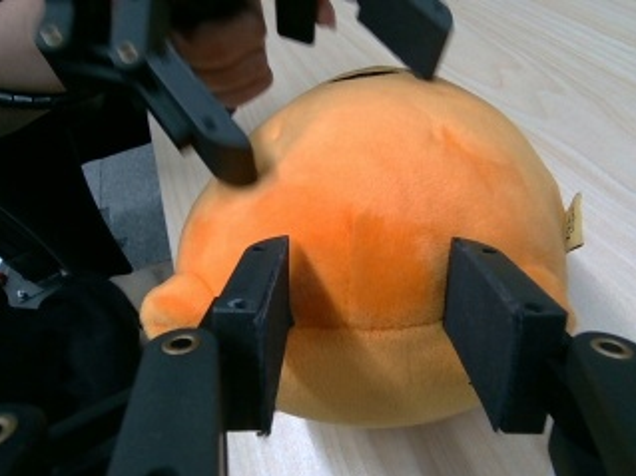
### Of pixel <0, 355> and pixel <349, 128>, which sits deeper in the scene?
pixel <0, 355>

### Need the closer of pixel <18, 72> and pixel <359, 118> to the camera.
pixel <359, 118>

### Which object, pixel <443, 273> or pixel <343, 140>, has more distance to the camera?
pixel <343, 140>

### Pixel <288, 391> — depth? [cm] Leave out the unit.
11.8

### Estimate how far pixel <349, 128> lies from pixel <343, 140> in the physical scene. [cm] Leave out the unit.
0.4

